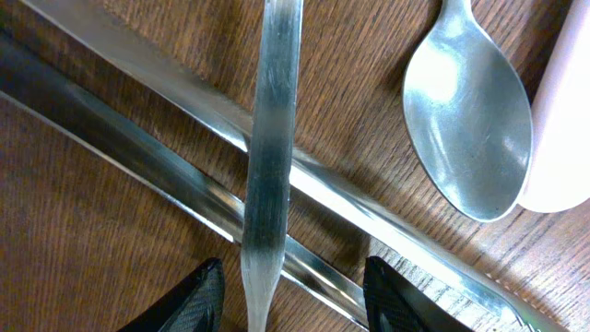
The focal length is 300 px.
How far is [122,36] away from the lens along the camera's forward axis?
7.1 centimetres

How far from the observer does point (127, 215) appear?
9.5 cm

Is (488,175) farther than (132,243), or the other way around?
(132,243)

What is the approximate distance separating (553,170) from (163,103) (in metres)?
0.104

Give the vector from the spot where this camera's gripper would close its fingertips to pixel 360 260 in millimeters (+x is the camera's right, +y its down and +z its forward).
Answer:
(23, -3, 4)

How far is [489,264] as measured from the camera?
0.099m

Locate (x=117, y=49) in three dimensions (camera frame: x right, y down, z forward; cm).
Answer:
(-4.3, -2.8, 7.1)

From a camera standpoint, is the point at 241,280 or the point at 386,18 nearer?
the point at 386,18

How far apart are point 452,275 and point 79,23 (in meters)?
0.120

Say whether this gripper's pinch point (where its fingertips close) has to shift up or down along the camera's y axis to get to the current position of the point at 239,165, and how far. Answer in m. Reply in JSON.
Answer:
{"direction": "up", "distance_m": 0.034}

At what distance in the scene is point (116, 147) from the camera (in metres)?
0.078

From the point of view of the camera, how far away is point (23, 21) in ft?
0.233

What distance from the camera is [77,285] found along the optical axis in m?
0.109

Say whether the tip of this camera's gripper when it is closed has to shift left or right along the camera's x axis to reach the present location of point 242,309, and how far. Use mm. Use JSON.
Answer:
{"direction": "left", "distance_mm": 19}

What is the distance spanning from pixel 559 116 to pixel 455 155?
29 millimetres

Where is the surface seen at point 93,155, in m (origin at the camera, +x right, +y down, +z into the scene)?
(-0.059, -0.003, 0.086)

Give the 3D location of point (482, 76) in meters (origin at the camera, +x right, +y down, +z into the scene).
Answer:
(0.044, -0.021, 0.070)

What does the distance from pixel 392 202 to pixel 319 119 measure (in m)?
0.034

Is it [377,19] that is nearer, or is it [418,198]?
[377,19]

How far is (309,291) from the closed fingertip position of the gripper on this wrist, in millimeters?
9

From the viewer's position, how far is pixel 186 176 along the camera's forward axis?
0.274ft

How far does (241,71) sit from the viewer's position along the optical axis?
0.245 ft

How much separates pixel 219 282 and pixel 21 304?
0.284ft

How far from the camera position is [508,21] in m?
0.068

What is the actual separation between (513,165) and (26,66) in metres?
0.119
